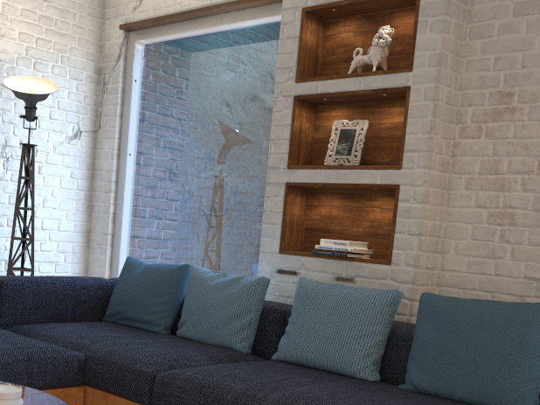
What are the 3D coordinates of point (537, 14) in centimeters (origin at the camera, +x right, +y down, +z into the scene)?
(113, -78, 344)

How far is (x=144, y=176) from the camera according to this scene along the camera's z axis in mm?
5225

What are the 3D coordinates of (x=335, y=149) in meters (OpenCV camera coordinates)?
(0.32, -0.26, 3.93)

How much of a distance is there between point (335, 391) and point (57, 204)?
3.09 meters

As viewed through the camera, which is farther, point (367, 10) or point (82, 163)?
point (82, 163)

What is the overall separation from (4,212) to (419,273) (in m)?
2.82

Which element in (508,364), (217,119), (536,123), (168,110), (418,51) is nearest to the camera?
(508,364)

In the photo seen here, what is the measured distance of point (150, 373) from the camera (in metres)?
3.03

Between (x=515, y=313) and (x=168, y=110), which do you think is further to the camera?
(x=168, y=110)

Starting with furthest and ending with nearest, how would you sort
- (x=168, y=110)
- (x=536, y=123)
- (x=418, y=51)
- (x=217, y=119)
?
(x=168, y=110) > (x=217, y=119) > (x=418, y=51) > (x=536, y=123)

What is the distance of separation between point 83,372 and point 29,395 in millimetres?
998

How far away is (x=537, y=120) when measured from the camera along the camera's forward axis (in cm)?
338

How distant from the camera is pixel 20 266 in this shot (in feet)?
16.5

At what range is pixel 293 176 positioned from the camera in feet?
13.2

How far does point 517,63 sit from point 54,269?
129 inches

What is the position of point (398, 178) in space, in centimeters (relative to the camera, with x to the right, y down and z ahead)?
(59, -10, 359)

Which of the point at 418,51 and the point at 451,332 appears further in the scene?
the point at 418,51

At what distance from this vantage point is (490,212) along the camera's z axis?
3.47 meters

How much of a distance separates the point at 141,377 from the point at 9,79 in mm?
2394

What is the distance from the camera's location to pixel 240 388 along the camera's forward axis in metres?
2.76

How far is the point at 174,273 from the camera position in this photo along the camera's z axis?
4.03 metres

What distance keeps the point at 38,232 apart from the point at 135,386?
7.79ft

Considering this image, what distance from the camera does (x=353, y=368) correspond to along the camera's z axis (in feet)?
10.1
